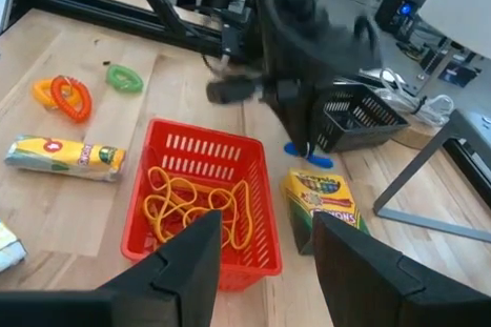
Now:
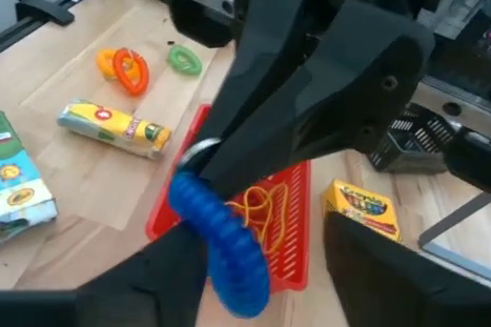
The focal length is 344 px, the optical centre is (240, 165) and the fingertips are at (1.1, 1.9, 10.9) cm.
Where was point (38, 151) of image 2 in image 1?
out of view
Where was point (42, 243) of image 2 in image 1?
[16, 285]
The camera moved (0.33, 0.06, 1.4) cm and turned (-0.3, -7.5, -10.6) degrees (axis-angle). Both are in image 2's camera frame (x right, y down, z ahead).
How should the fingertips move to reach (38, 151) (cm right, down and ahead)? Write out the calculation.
Match in image 1: out of view, so can't triangulate
Depth by eye ≈ 29.0 cm
Right of the camera ≈ -17.2 cm
Down from the camera ≈ -1.1 cm
From the fingertips = (right, down, depth) − fingertips = (-17.2, -1.1, 29.0) − (1.1, 1.9, 10.9) = (-18.3, -3.0, 18.1) cm
Between the fingers? no
